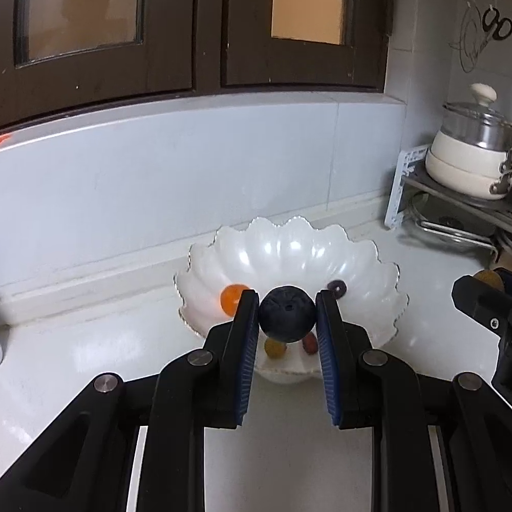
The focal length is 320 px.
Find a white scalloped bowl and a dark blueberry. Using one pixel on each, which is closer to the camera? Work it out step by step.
White scalloped bowl: at (263, 258), depth ~ 48.2 cm
Dark blueberry: at (285, 311), depth ~ 11.5 cm
Compare the depths: 11.5 < 48.2
Closer: dark blueberry
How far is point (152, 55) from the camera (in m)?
0.365
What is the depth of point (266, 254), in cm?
48.4
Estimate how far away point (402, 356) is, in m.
0.355
